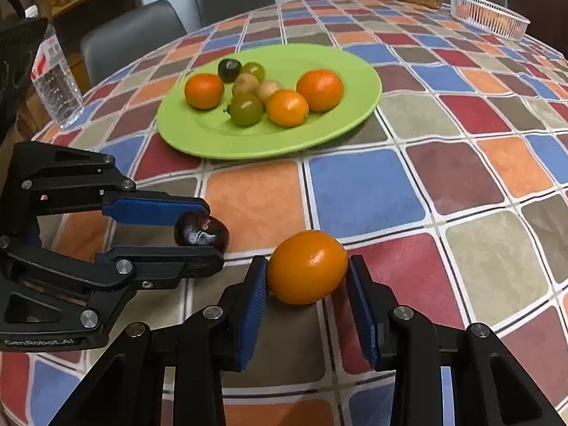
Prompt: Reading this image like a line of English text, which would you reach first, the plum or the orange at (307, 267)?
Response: the plum

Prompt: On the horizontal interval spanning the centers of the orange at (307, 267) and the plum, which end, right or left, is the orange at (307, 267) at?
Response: right

